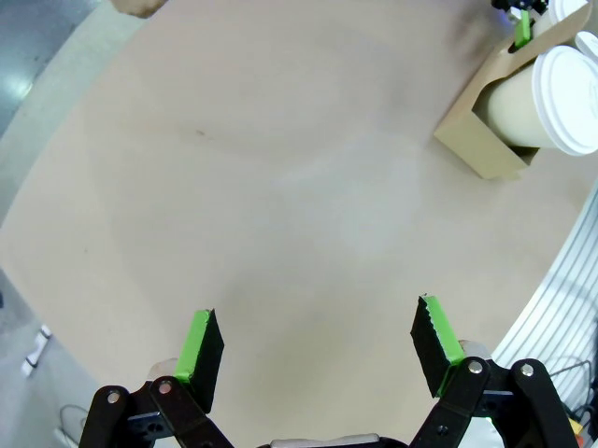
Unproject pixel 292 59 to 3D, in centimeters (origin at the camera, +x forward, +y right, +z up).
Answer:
(35.1, -0.7, 19.2)

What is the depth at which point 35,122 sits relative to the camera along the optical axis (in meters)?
1.229

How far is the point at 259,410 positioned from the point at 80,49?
1.713 metres

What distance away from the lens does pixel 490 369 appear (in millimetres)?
88

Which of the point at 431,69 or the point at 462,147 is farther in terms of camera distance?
the point at 431,69

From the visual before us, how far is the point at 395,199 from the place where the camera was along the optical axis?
35.3 centimetres

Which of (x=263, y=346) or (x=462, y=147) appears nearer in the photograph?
(x=462, y=147)

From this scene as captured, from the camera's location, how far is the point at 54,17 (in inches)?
48.13

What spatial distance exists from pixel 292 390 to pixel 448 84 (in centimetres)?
40.1

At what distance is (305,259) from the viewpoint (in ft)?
1.156

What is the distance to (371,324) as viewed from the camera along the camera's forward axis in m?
0.353

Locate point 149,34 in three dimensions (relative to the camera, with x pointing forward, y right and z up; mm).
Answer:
(350, -188, 246)

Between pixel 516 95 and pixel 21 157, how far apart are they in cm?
185.1

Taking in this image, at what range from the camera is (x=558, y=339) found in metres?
0.502

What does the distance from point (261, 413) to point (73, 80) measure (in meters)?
1.616

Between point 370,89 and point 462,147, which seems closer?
point 462,147

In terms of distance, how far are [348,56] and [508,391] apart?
1.200 feet

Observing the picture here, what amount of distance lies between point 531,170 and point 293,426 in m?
0.429

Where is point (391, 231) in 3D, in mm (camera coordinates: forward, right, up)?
(353, 99, -2)

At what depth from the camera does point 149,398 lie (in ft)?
0.288

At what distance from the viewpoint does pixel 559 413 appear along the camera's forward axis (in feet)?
0.216
